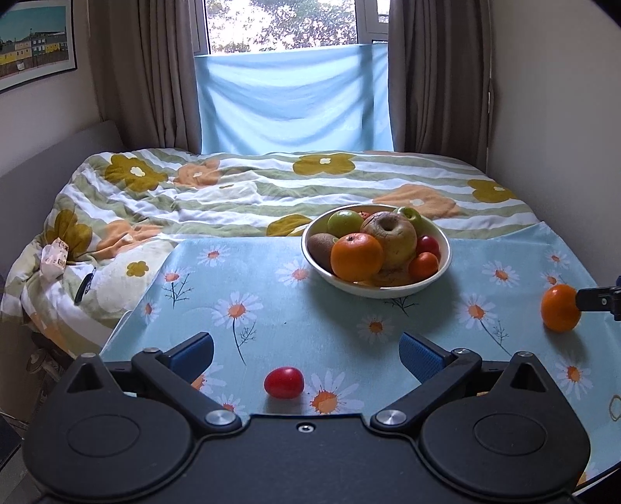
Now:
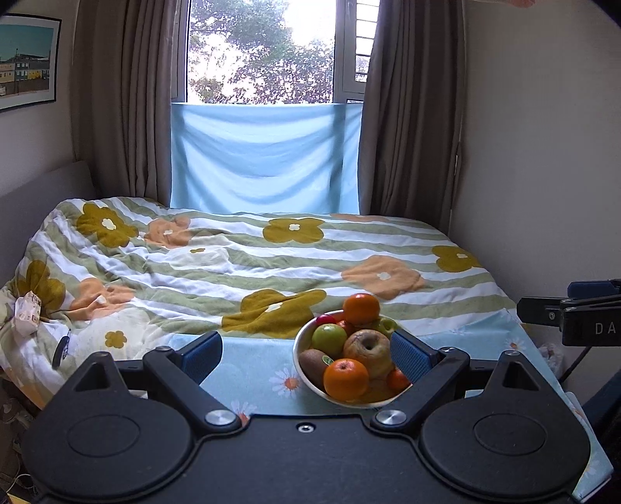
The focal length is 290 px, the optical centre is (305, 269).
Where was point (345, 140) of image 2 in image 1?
[374, 80]
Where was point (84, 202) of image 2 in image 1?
[112, 154]
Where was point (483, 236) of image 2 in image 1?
[520, 172]
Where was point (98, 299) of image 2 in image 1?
[124, 237]
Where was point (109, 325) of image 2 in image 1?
[132, 257]
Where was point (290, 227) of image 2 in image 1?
[321, 161]
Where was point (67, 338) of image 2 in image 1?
[91, 275]
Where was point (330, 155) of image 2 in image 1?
[360, 95]
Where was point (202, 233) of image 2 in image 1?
[232, 172]
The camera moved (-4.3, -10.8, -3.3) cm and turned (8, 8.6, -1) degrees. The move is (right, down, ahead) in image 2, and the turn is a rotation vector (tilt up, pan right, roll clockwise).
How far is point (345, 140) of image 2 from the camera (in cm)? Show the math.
Match in image 1: (374, 80)
Lens distortion: too large to triangulate
Estimated depth ≈ 151.0 cm
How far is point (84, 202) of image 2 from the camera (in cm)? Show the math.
Match in image 1: (112, 154)
Lens distortion: too large to triangulate
Estimated depth ≈ 99.2 cm
